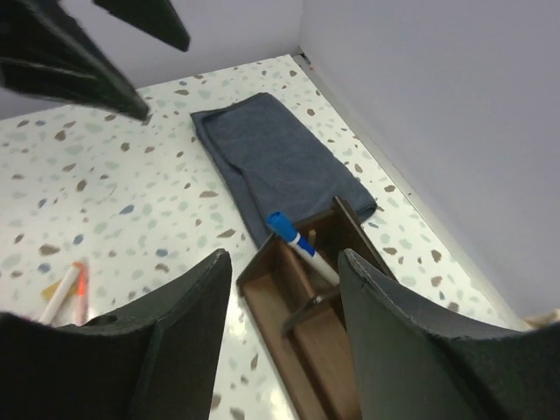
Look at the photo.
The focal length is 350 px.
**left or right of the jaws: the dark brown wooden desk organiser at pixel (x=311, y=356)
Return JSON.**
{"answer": "right"}

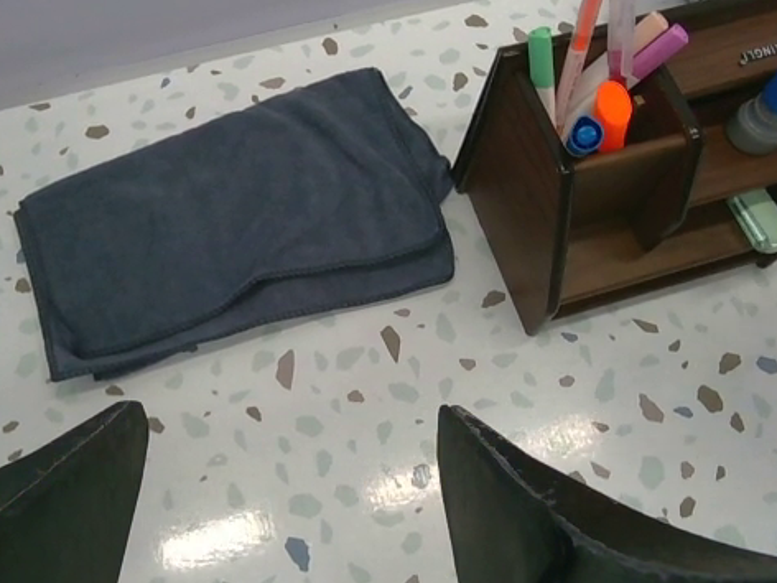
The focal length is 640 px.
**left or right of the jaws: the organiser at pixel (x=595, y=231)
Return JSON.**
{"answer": "right"}

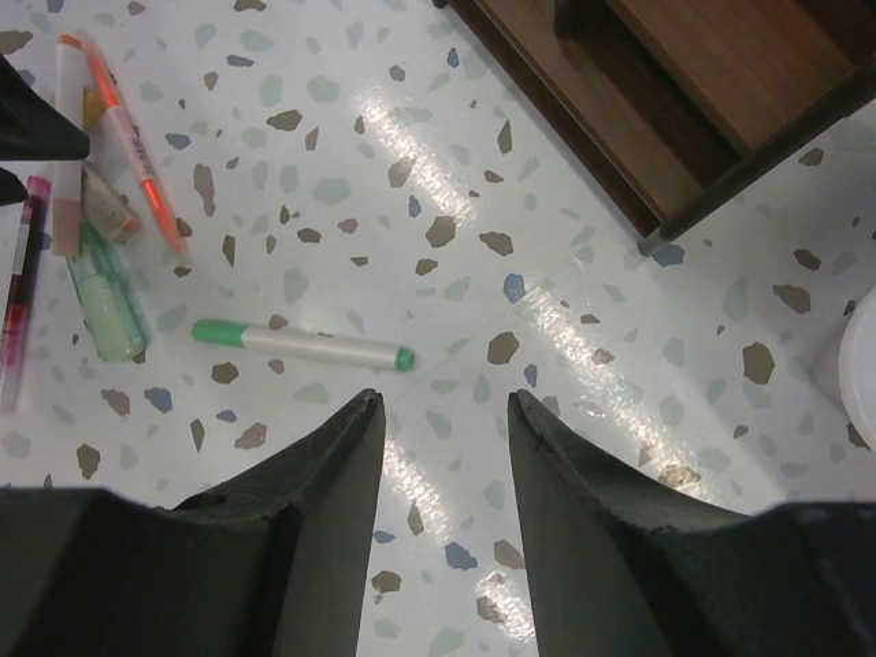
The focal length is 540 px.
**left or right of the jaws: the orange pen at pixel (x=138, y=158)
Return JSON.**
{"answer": "left"}

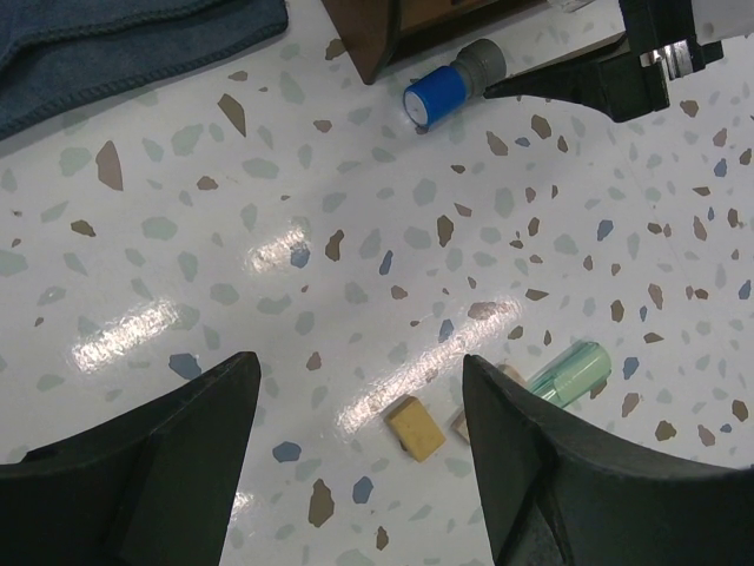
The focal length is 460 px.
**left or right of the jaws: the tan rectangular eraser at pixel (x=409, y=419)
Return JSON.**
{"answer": "right"}

